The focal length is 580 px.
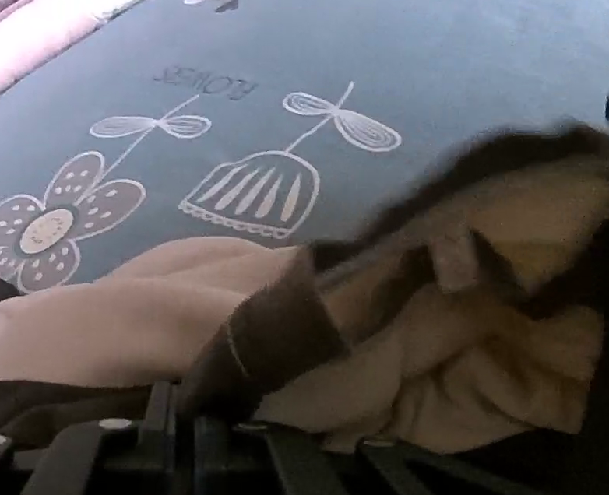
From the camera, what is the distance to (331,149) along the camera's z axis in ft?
1.398

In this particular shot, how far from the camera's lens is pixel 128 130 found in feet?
1.734

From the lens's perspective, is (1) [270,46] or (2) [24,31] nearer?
(1) [270,46]

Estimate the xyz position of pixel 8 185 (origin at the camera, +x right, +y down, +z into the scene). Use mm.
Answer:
(-293, -64, 527)

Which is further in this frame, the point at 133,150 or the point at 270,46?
the point at 270,46

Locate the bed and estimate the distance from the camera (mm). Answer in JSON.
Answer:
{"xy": [426, 45], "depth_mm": 508}

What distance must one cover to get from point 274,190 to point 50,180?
0.790 ft

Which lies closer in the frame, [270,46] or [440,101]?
[440,101]

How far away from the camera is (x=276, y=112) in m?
0.480

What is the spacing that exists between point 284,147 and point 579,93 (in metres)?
0.239

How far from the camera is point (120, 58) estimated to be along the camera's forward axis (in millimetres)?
674

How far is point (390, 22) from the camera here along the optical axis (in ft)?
1.835

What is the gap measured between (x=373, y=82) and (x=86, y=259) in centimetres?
27.6

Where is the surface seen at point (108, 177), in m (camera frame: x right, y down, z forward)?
(-0.167, -0.061, 0.479)

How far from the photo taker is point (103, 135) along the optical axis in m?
0.536

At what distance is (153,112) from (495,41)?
0.332 metres

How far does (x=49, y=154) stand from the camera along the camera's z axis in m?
0.547

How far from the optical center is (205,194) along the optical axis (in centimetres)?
42.7
